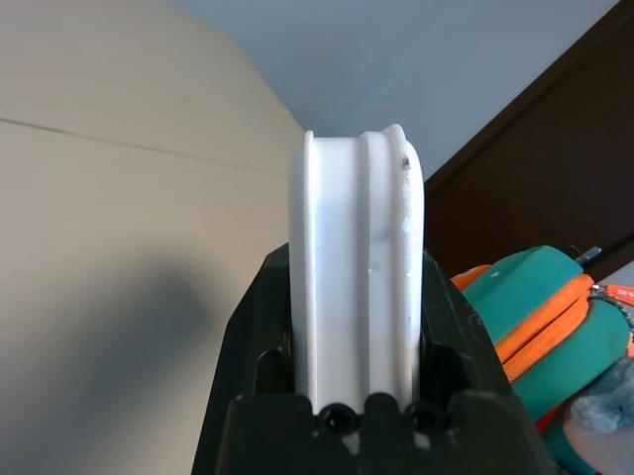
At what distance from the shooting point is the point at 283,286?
9.6cm

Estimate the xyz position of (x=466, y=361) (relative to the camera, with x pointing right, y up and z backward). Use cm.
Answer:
(2.8, -2.3, -7.2)

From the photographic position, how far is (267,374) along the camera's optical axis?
0.077 meters

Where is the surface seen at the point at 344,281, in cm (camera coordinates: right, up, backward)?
(0.5, -0.9, -8.1)

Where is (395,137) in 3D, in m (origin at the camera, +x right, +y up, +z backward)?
(0.017, 0.022, -0.083)

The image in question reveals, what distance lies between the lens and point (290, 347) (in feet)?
0.274

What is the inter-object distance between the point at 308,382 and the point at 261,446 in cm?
2.5

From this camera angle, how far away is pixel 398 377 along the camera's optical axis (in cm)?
7.9

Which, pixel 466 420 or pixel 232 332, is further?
pixel 232 332

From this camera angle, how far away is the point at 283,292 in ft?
0.305

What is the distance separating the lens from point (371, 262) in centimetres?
8.0

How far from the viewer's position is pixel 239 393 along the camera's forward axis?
0.226 ft

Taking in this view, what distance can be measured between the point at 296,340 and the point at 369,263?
0.89 inches

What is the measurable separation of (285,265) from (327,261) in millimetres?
25

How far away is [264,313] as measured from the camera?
3.42 inches

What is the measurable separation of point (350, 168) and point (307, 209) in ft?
0.041

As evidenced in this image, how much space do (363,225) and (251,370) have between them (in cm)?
3.6

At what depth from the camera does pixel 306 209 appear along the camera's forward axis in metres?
0.081
